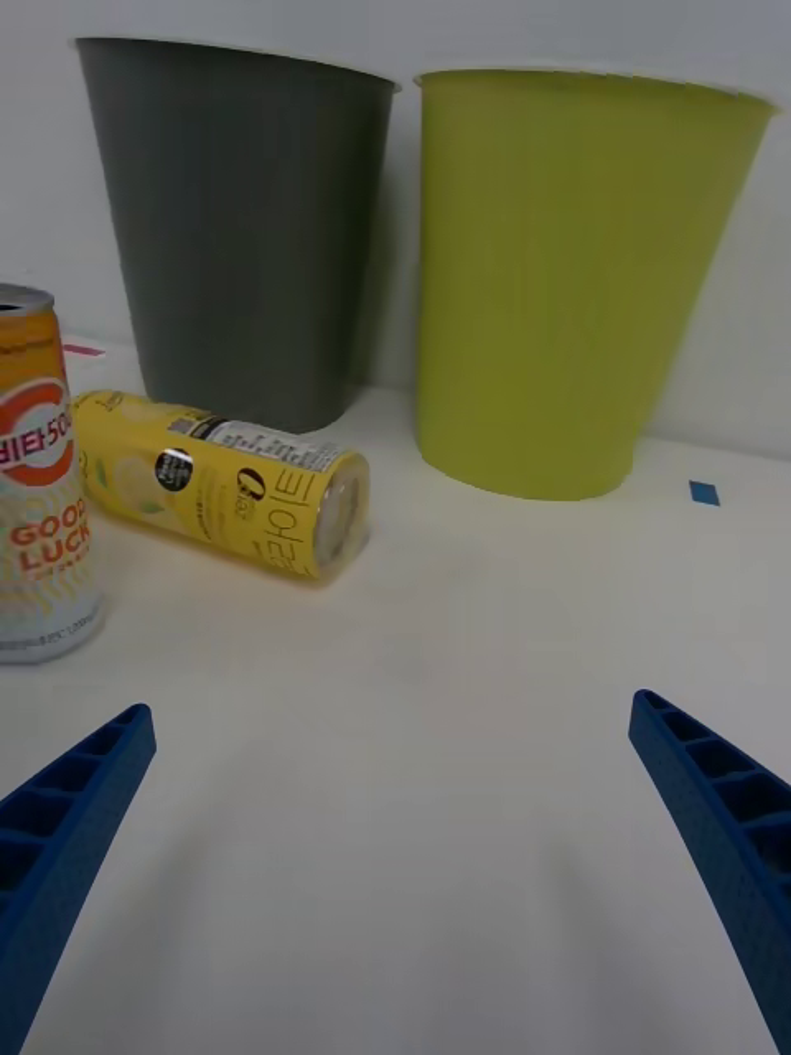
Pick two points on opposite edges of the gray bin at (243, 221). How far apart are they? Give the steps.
Actual span ≈ 16.8 cm
Opposite edges: (112, 216), (366, 256)
Span in the image = √((366 − 112)² + (256 − 216)²) = 257 px
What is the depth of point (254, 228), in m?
0.39
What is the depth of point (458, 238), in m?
0.36
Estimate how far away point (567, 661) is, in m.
0.29
